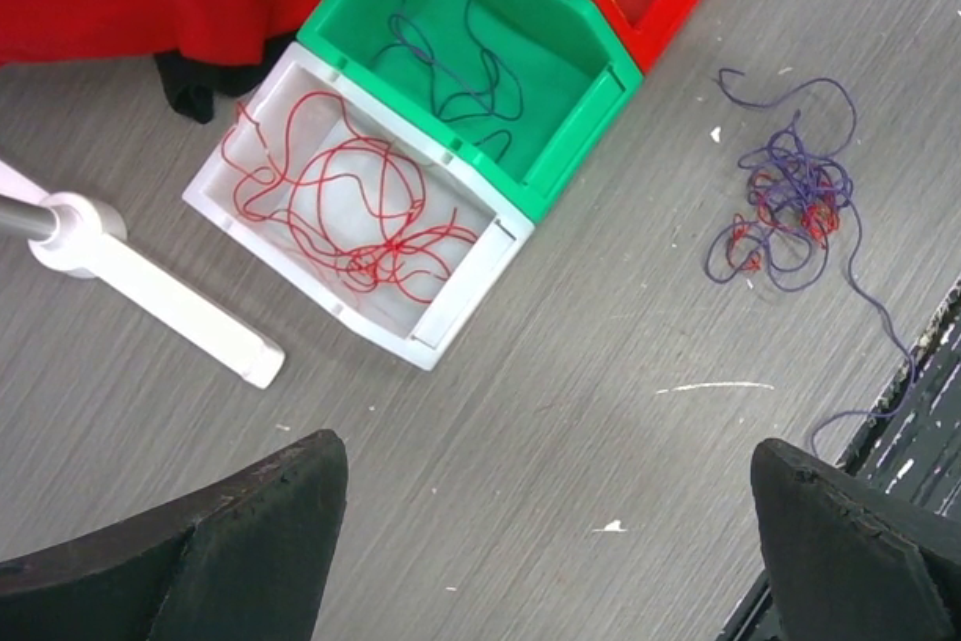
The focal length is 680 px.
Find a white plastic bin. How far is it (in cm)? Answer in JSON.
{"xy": [421, 304], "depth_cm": 47.9}
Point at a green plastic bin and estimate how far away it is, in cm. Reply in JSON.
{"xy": [517, 107], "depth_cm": 48.0}
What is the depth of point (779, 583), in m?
0.128
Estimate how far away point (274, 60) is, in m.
0.491
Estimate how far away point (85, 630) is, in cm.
6.7
